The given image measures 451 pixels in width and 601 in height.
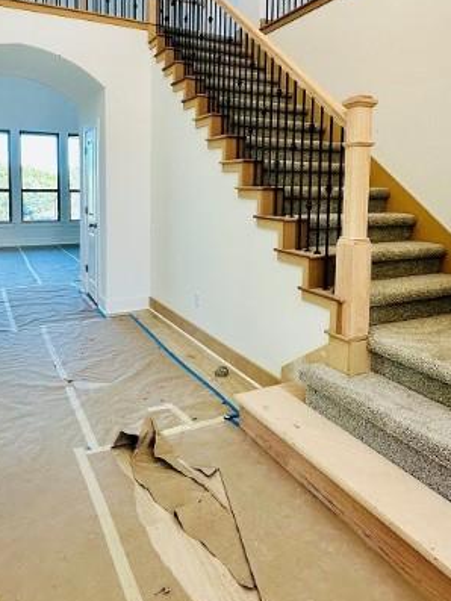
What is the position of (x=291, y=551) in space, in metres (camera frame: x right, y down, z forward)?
(0.23, 0.89, 1.92)

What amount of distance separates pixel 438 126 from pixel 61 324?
3532mm

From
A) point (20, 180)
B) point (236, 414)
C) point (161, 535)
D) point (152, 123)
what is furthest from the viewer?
point (20, 180)

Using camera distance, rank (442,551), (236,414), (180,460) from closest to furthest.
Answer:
(442,551), (180,460), (236,414)

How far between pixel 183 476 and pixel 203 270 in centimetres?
182

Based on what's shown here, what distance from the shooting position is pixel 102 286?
4882mm

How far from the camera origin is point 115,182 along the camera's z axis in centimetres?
457

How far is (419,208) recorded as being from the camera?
3.30m

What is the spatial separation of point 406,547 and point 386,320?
122 centimetres

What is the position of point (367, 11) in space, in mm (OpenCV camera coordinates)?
(1103, -2261, 3441)

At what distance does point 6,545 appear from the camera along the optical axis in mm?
1903

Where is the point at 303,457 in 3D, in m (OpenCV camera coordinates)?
(0.34, 0.67, 2.27)

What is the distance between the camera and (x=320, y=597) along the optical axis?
1.74 metres

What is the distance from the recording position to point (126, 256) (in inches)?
188

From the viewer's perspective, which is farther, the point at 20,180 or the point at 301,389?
the point at 20,180

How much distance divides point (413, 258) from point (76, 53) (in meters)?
3.42

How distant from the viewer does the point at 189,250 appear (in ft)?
13.2

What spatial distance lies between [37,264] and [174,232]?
4.08 meters

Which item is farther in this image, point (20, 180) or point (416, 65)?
point (20, 180)

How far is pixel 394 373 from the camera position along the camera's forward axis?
7.93 feet

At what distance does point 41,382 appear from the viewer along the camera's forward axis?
326 cm

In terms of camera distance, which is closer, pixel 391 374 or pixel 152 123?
pixel 391 374

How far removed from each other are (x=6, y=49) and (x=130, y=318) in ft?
8.89
